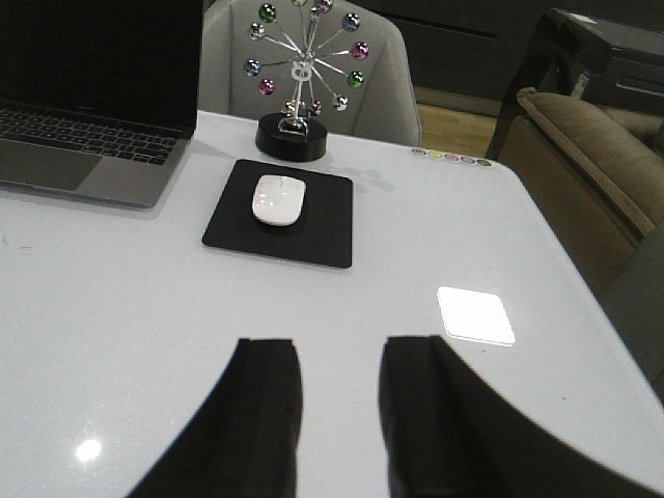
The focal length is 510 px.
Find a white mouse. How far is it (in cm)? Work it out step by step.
Pixel: (277, 201)
Opposite edges: (253, 195), (302, 205)
Span in pixels = √((302 - 253)² + (205 - 195)²) = 50 px
Physical span ≈ 5.8 cm
Depth = focal length × physical span / span in pixels = 510 × 5.8 / 50 = 59.2 cm
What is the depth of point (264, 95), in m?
0.98
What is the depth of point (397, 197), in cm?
70.7
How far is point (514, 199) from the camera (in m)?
0.77
